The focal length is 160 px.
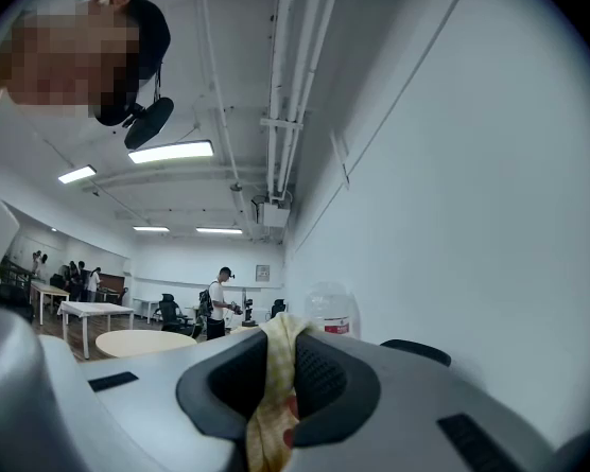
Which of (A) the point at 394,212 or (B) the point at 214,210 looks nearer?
(A) the point at 394,212

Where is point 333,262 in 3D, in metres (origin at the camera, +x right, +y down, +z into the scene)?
(0.369, 0.248, 1.486)

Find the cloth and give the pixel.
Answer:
(270,420)

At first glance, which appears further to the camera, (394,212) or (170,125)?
(170,125)

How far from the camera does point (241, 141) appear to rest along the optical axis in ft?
8.66

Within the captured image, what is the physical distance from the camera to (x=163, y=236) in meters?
5.20

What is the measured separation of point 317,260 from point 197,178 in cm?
307.3

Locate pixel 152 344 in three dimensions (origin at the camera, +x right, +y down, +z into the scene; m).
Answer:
(-1.379, 1.042, 0.992)

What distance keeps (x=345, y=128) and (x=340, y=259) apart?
123.1 cm

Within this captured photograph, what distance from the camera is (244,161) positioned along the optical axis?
120.59 inches

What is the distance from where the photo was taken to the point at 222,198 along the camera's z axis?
402.2cm

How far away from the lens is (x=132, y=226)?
461.8cm

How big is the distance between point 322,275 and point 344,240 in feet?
2.04

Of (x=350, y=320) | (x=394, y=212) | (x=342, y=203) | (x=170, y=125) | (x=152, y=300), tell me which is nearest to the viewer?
(x=394, y=212)

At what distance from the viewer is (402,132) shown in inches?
26.70

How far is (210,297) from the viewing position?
2.42 m

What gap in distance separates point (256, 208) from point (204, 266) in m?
3.55

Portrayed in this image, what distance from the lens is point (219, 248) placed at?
220.43 inches
